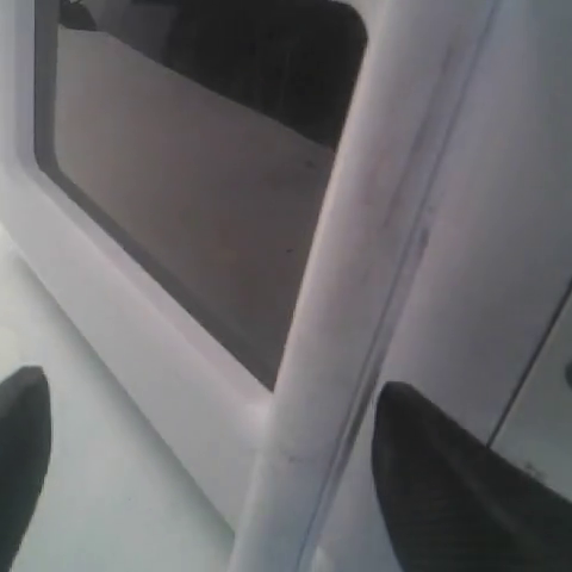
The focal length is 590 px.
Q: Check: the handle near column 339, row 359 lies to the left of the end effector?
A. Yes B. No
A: B
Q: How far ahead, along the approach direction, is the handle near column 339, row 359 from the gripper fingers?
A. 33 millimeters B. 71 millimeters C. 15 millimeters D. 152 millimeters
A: C
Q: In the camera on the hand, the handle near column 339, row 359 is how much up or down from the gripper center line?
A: 5 millimeters up.
